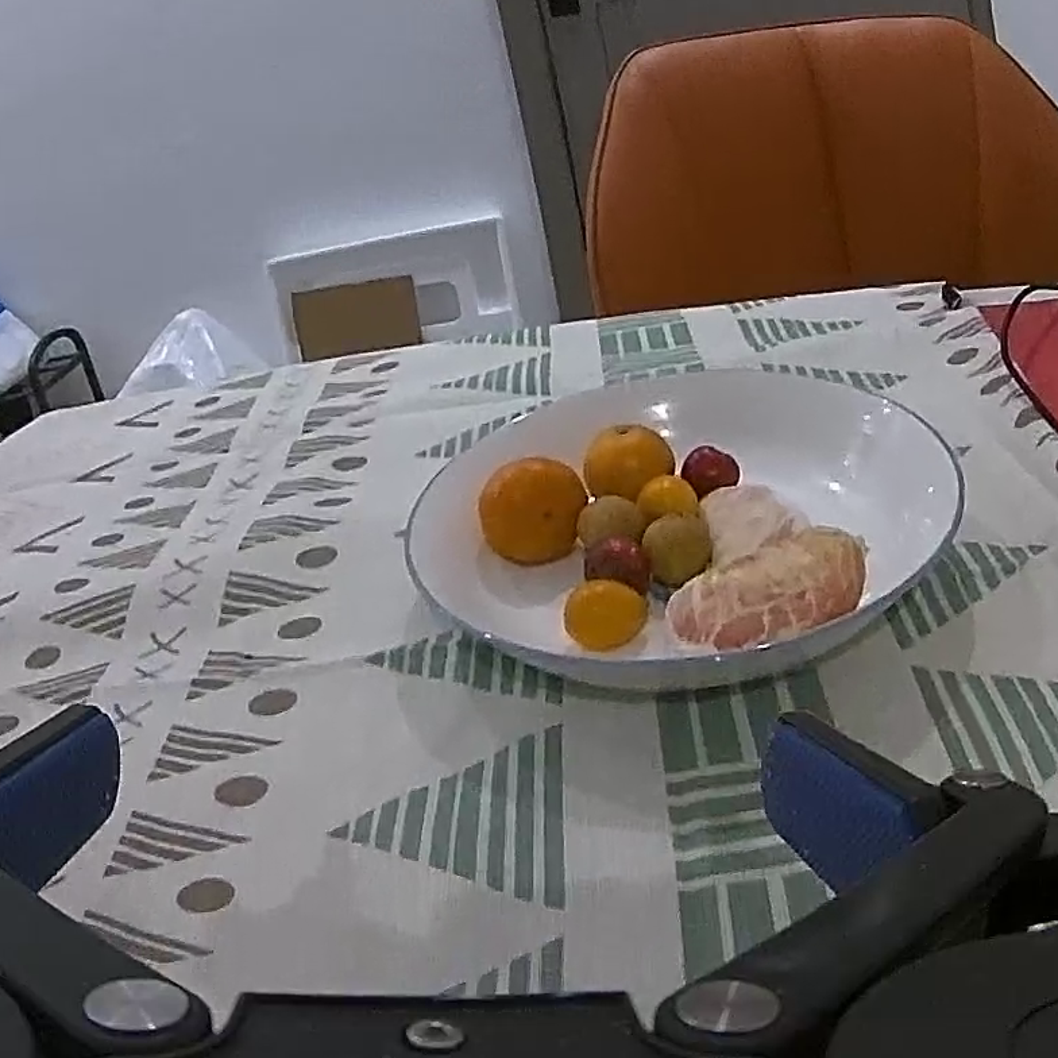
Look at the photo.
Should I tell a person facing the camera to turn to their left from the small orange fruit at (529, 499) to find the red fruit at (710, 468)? Yes
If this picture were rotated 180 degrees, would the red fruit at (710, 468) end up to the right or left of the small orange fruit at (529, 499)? Left
